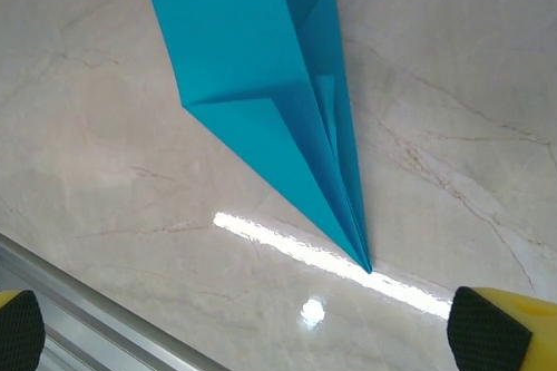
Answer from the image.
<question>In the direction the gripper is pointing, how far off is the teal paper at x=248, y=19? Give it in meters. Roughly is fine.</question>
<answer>Around 0.13 meters forward.</answer>
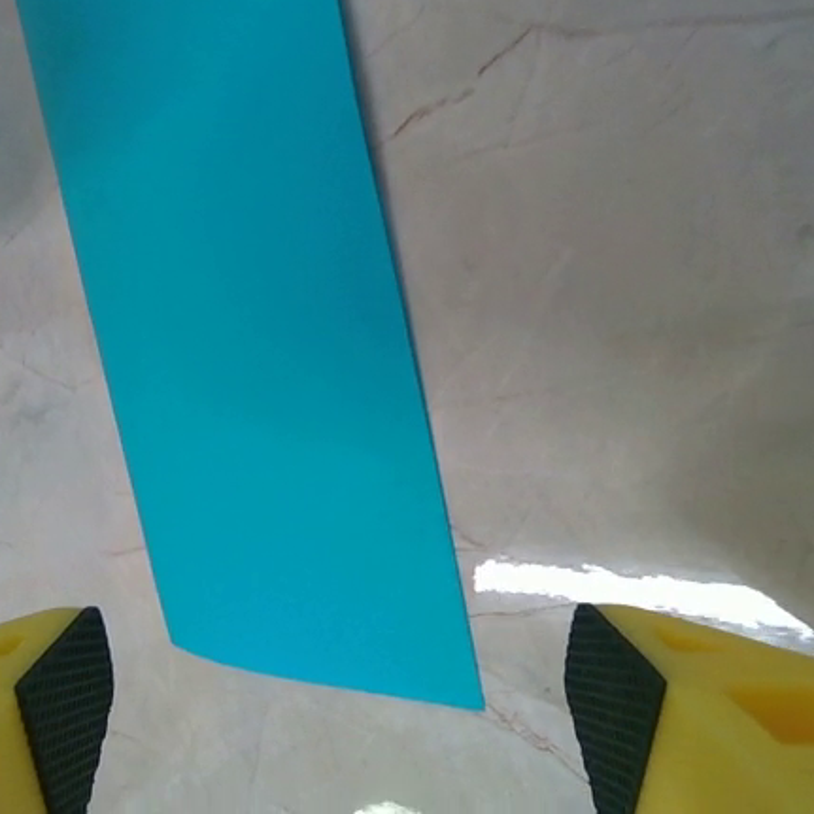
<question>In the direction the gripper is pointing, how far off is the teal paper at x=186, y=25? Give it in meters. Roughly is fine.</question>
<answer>Around 0.10 meters forward.</answer>
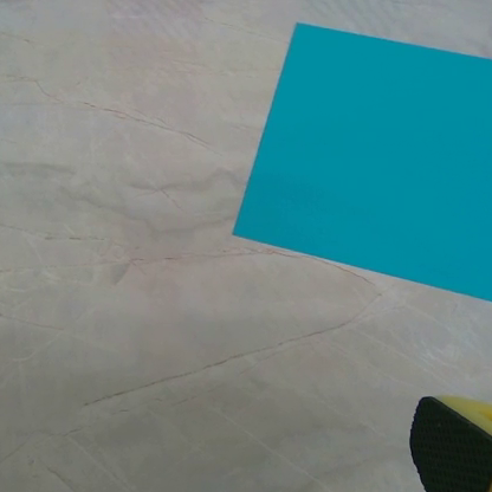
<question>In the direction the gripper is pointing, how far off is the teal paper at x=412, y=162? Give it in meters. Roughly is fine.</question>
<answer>Around 0.15 meters forward.</answer>
